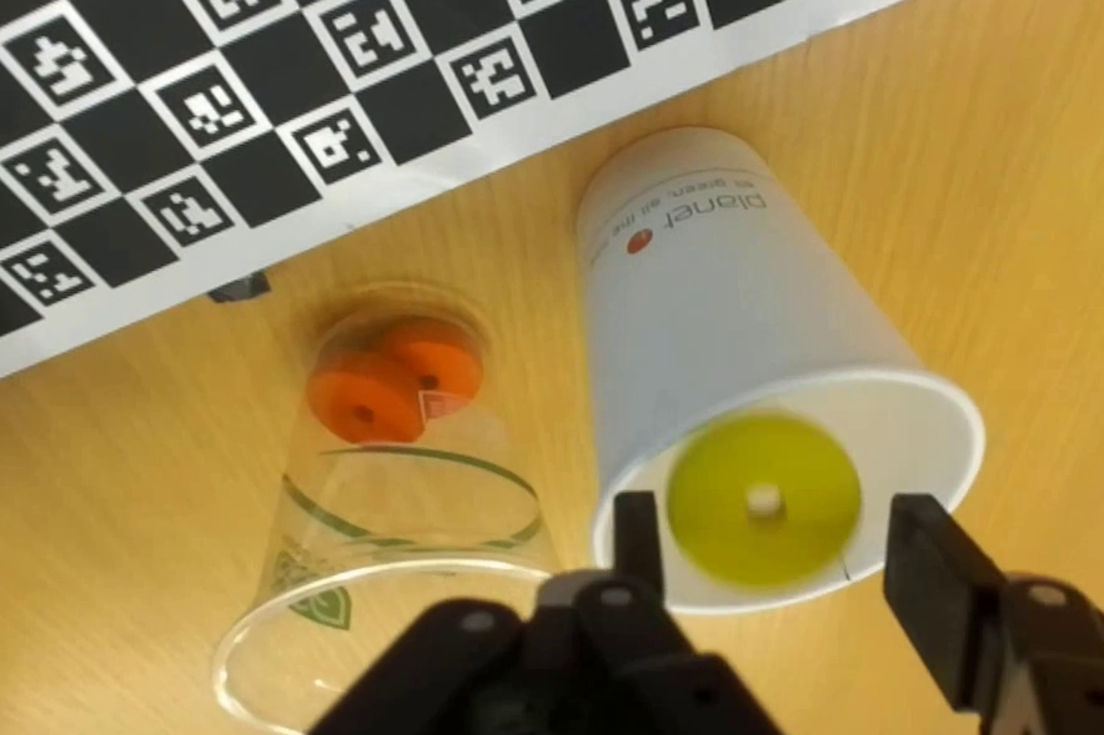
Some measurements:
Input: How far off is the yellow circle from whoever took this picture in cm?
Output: It's about 18.5 cm away.
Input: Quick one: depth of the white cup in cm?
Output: 19.2 cm, roughly.
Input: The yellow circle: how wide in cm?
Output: Best guess: 3.9 cm.
